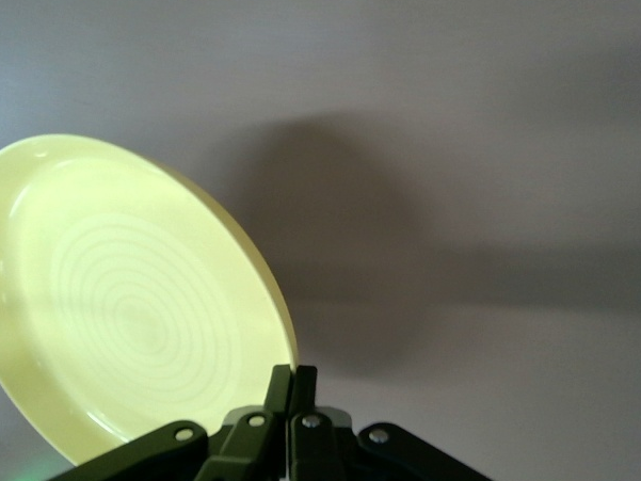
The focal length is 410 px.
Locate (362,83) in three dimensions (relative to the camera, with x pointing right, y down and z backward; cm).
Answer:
(2.1, -8.1, -21.2)

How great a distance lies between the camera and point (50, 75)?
0.29 metres

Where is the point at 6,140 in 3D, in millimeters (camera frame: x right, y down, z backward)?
(-254, -81, -334)

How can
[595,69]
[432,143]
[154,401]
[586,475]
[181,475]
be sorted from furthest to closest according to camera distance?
[586,475] > [154,401] > [432,143] > [595,69] > [181,475]

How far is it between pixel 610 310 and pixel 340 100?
0.586 feet

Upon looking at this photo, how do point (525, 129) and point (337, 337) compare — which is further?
point (337, 337)

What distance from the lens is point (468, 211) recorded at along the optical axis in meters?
0.22

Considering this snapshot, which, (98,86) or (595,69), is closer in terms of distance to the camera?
(595,69)

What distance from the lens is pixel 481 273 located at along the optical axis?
0.23 metres

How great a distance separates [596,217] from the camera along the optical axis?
0.19 m

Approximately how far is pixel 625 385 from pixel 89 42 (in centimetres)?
38.2

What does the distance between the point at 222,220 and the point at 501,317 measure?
0.17 metres

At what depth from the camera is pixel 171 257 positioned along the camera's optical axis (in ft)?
0.62

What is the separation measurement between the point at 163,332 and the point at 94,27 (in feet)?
0.65

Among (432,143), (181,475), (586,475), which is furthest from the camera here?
(586,475)

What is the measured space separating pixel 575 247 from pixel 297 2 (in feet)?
0.61

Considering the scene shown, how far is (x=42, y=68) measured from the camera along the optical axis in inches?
11.38

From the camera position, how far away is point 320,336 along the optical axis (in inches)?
11.50

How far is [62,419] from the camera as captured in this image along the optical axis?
0.24m

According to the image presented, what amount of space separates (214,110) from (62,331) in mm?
157

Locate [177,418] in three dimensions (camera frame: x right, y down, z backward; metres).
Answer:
(-0.079, 0.098, -0.227)

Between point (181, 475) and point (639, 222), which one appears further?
point (639, 222)

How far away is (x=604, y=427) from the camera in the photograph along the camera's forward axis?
0.784 feet
